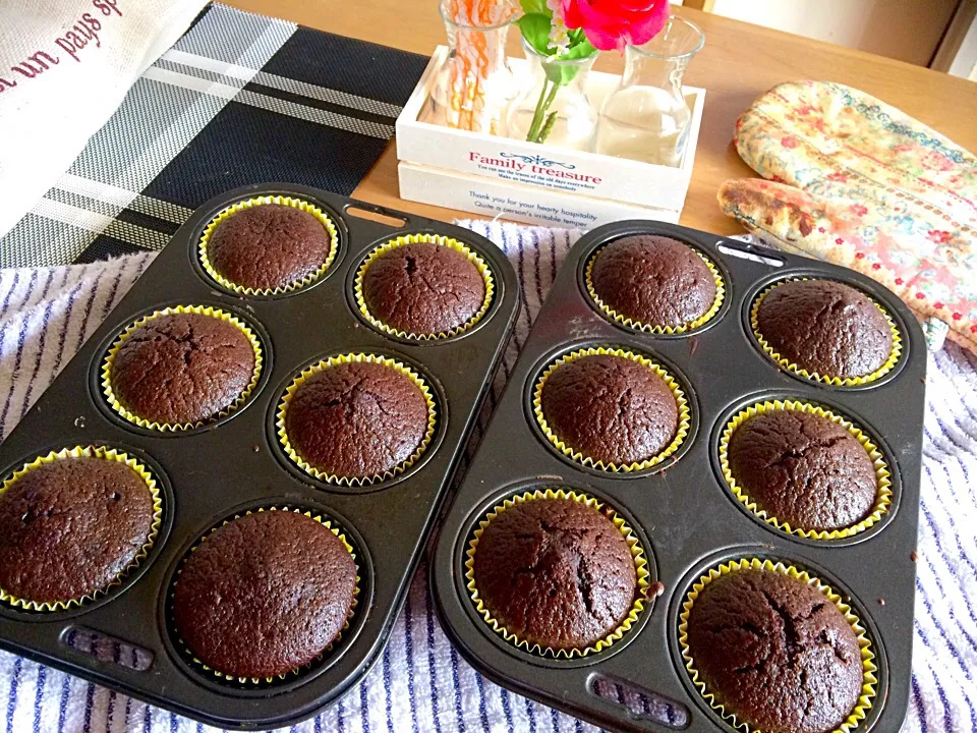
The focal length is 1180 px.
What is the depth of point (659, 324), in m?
0.57
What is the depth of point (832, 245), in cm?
62.7
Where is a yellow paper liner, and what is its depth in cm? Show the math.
Position in the image: (323, 652)
Edges: (215, 674), (329, 521)
Size in pixels = √((329 − 215)² + (674 − 521)²) = 191 px
Actual size ≈ 7.7 cm
Distance from the camera = focal length × actual size ÷ size in pixels = 1180 × 7.7 ÷ 191 = 47.6 cm
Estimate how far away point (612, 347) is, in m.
0.56
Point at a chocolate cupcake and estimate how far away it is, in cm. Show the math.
Position in the image: (264, 594)
Edges: (182, 638), (347, 551)
Size in pixels = √((347 − 182)² + (638 − 551)²) = 187 px
Actual size ≈ 7.4 cm
Distance from the camera = focal length × actual size ÷ size in pixels = 1180 × 7.4 ÷ 187 = 46.7 cm
